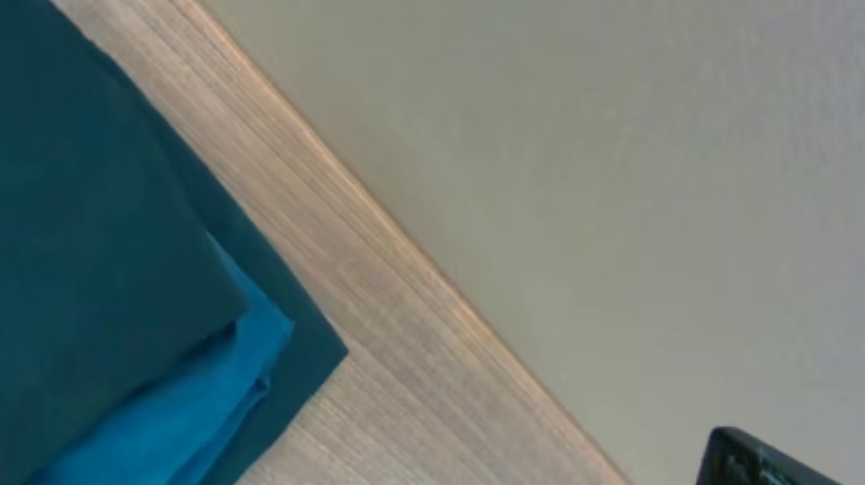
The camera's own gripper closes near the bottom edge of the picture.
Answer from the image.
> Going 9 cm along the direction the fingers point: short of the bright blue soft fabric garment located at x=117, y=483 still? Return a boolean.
True
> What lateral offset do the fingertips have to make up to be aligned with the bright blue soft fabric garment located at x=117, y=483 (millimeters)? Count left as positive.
86
